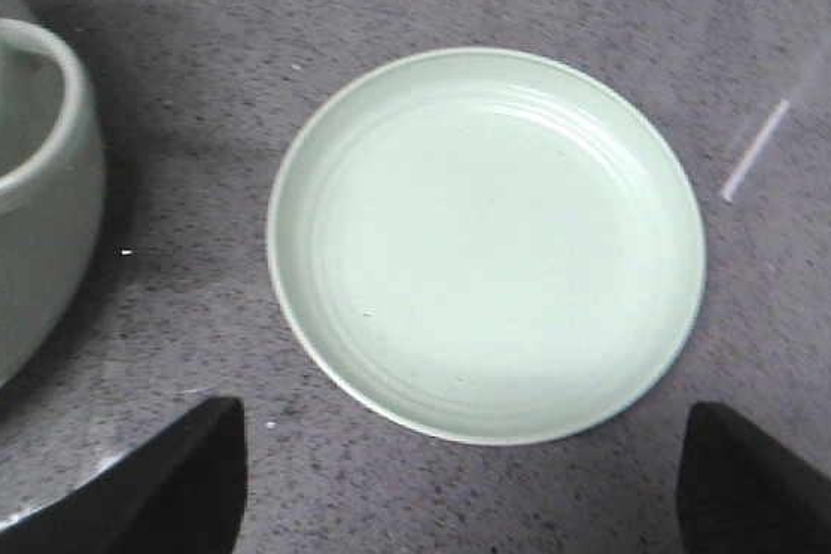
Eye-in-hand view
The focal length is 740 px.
What's the forward offset of the white plate at column 489, row 249 from the fingertips along the tool axis?
=> 9.1 inches
Please report the left/right offset of the white plate at column 489, row 249 from the gripper.
=> 0.4 inches to the right
